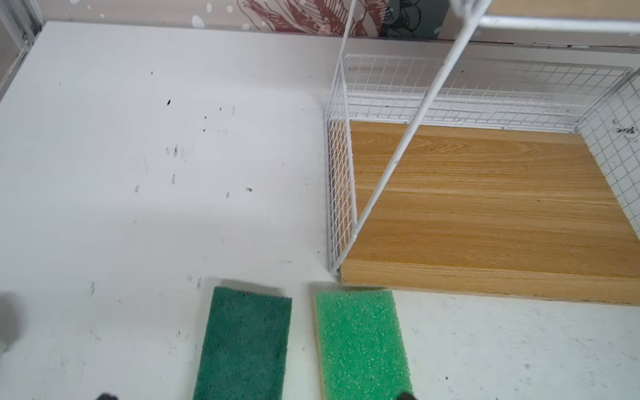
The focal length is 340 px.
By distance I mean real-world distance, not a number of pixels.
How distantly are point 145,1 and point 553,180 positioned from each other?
1.867 ft

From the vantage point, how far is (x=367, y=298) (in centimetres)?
30.9

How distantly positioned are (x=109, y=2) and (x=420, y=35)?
0.48m

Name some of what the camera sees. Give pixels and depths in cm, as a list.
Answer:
- dark green sponge [242,374]: 25.7 cm
- light green sponge [360,369]: 27.9 cm

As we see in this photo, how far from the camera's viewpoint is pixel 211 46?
476 millimetres

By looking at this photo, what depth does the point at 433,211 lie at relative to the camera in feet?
1.23

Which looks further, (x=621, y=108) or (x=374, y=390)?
(x=621, y=108)

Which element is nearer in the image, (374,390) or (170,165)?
(374,390)

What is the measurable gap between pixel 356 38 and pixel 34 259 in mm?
517

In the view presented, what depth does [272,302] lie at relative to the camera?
29.0 cm

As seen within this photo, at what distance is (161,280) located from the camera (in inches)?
11.81

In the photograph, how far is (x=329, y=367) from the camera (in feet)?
0.90

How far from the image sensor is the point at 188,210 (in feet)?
1.12

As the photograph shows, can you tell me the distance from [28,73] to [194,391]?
17.50 inches

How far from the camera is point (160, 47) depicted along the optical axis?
46.1cm

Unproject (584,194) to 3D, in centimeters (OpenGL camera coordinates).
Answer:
(26.6, 0.4, -42.1)

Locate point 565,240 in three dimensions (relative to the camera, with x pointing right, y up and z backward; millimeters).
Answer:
(228, -38, -384)

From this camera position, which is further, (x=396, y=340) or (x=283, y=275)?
(x=283, y=275)
